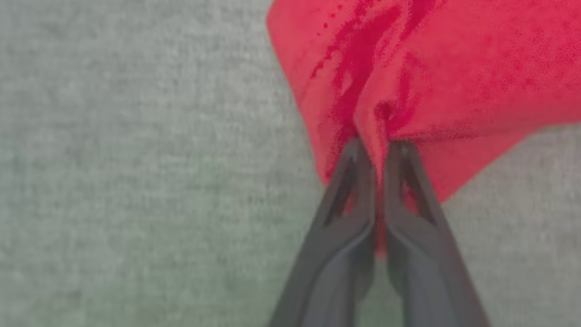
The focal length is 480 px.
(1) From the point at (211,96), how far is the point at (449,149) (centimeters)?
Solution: ~5.6 centimeters
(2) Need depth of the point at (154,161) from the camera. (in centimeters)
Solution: ~11.6 centimeters
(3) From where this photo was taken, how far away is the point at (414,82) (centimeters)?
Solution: ~10.6 centimeters
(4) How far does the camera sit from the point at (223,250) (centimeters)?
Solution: ~11.2 centimeters
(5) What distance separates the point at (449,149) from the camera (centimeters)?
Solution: ~10.8 centimeters
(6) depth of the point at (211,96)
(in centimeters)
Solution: ~11.6 centimeters
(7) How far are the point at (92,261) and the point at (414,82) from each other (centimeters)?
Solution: ~7.9 centimeters
